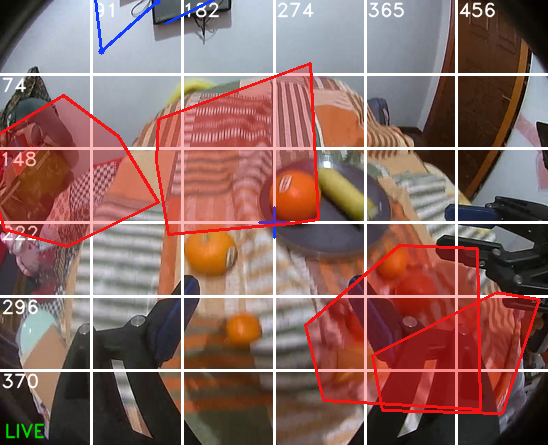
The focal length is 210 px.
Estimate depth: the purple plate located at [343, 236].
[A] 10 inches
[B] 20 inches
[A]

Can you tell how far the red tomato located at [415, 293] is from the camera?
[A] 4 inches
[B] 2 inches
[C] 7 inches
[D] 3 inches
[C]

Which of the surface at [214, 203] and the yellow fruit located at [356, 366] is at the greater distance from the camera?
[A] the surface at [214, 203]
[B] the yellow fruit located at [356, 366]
[A]

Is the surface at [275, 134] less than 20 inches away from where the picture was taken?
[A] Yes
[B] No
[A]

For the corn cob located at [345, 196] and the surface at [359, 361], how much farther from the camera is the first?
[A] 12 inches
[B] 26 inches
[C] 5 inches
[C]

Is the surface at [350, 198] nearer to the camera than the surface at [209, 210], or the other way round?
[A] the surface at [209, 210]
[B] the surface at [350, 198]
[B]

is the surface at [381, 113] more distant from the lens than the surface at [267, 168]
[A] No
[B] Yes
[B]

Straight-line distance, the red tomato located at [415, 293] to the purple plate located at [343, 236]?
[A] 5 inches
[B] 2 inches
[A]

